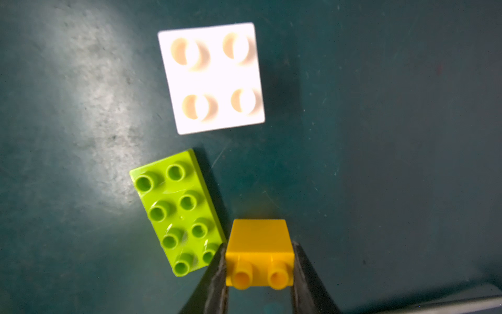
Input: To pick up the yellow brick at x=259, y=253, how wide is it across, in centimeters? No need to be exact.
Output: approx. 3 centimeters
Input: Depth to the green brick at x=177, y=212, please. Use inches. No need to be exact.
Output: approx. 4 inches
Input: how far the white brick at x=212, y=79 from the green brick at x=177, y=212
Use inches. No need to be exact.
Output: approx. 3 inches
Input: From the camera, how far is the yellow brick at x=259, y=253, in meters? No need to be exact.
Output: approx. 0.08 meters
